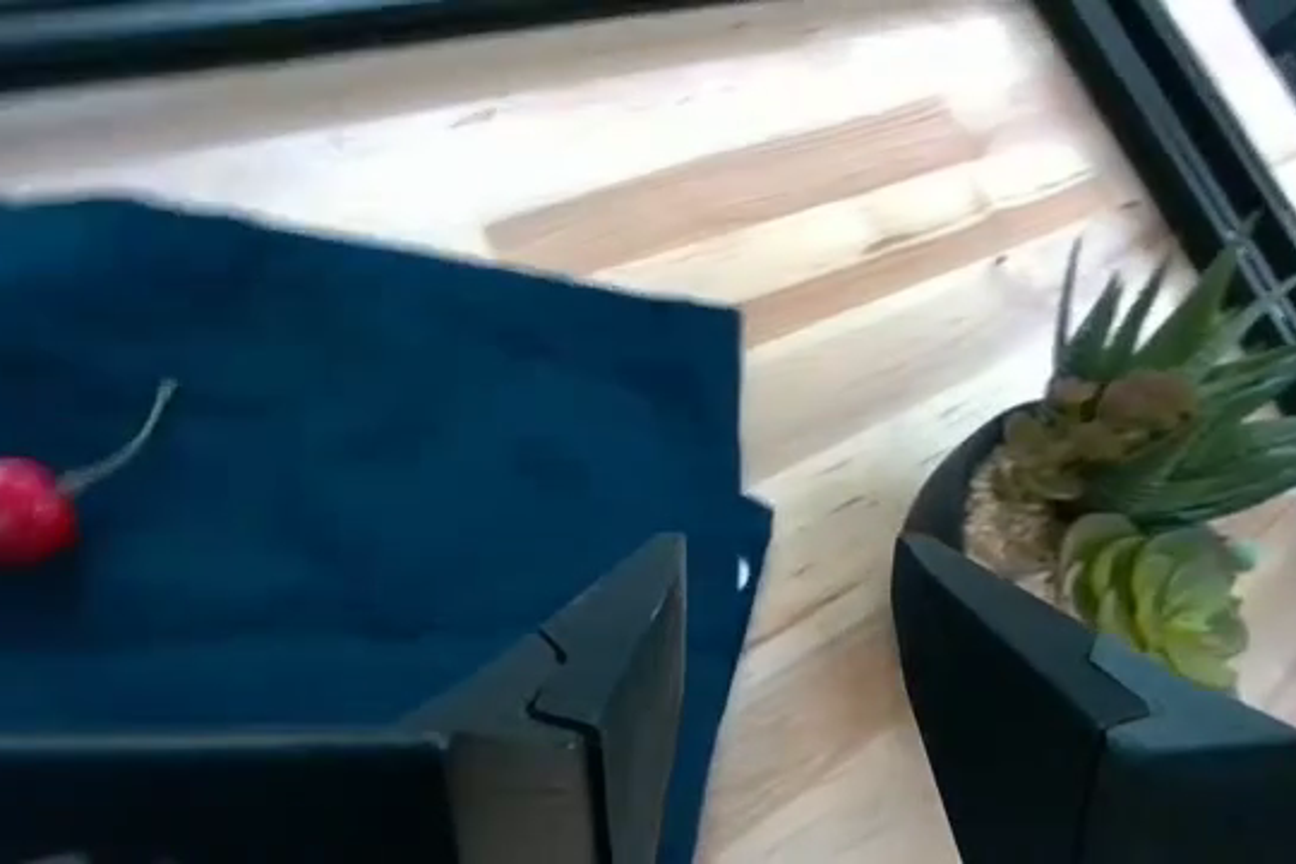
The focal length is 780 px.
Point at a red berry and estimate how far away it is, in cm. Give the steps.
Location: (15, 505)
Endpoints: (18, 459), (18, 565)
Size in the image = 565 − 459 = 106 px
Physical size ≈ 2.4 cm
Depth = focal length × physical size ÷ size in the image = 780 × 2.4 ÷ 106 = 17.7 cm
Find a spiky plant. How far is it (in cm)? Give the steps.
Location: (1146, 584)
Endpoints: (1064, 537), (1245, 627)
Size in the image = √((1245 − 1064)² + (627 − 537)²) = 202 px
Physical size ≈ 5.4 cm
Depth = focal length × physical size ÷ size in the image = 780 × 5.4 ÷ 202 = 20.9 cm
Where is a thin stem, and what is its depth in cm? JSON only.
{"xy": [80, 478], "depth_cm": 18.4}
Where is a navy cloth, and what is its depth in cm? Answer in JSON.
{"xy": [452, 423], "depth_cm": 22.2}
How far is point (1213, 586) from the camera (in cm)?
21.1
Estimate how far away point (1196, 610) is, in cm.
20.9
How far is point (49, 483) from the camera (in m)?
0.173
